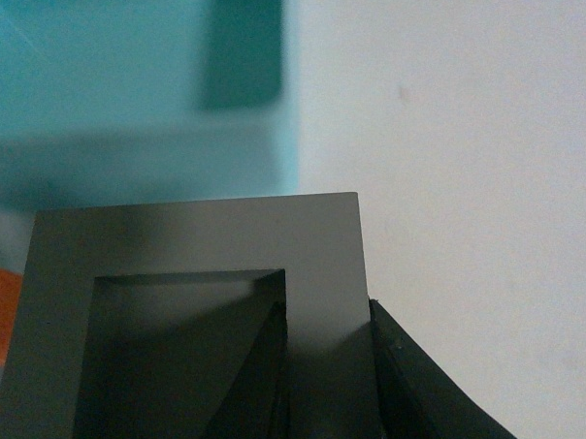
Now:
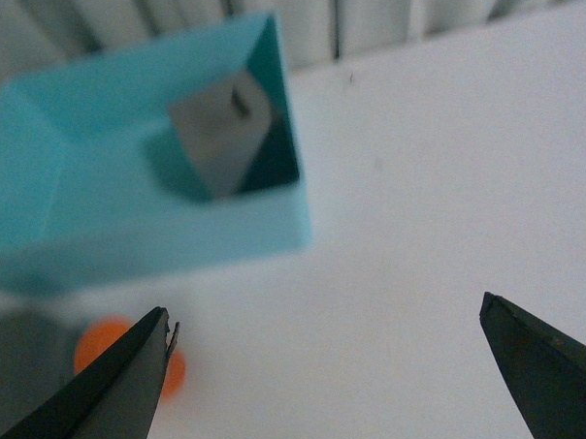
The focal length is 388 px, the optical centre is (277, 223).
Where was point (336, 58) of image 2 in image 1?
out of view
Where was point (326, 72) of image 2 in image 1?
out of view
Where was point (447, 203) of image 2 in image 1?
[502, 78]
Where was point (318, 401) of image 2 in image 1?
hidden
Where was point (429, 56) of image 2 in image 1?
out of view
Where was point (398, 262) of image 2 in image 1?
[413, 152]
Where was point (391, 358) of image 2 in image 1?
[378, 282]
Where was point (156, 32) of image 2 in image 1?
out of view
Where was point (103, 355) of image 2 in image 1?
on the gripper
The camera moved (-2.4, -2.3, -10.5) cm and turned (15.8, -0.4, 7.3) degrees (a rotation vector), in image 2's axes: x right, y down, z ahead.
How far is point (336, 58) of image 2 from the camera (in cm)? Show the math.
Same point in image 1: out of view, so can't triangulate
Depth ≈ 46.0 cm
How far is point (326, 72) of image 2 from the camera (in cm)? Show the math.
Same point in image 1: out of view, so can't triangulate
Depth ≈ 46.9 cm
